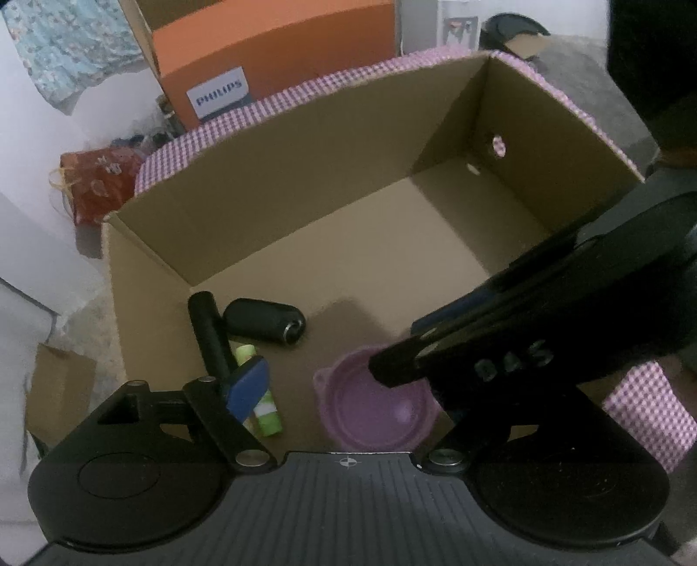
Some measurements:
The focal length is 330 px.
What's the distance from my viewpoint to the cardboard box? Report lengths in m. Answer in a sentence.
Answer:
It's about 0.224 metres away.
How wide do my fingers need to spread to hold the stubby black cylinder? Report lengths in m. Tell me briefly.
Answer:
Around 0.030 metres, I'd say.
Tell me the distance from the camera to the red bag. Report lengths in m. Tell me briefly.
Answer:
Depth: 0.626 metres.
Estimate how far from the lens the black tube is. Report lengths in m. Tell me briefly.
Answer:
About 0.215 metres.
